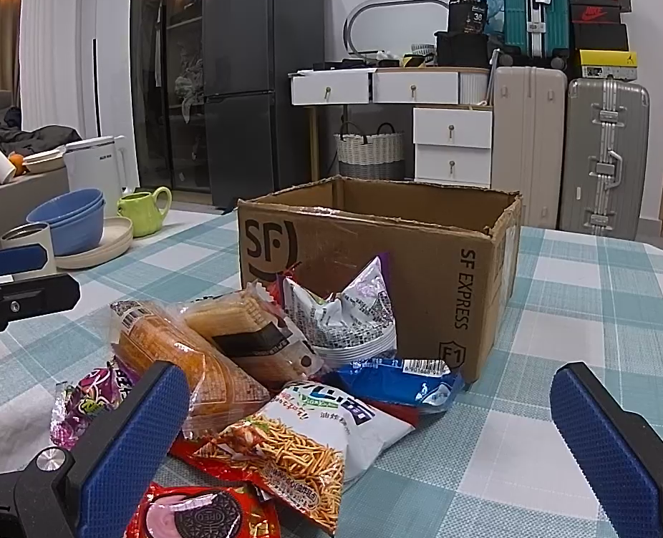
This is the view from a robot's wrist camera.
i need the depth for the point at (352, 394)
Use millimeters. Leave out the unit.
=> 240
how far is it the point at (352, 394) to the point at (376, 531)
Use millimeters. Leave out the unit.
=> 79
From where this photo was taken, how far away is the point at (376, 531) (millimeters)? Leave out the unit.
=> 191
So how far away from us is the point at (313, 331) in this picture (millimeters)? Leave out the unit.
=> 249
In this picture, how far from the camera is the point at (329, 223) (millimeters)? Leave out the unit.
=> 304
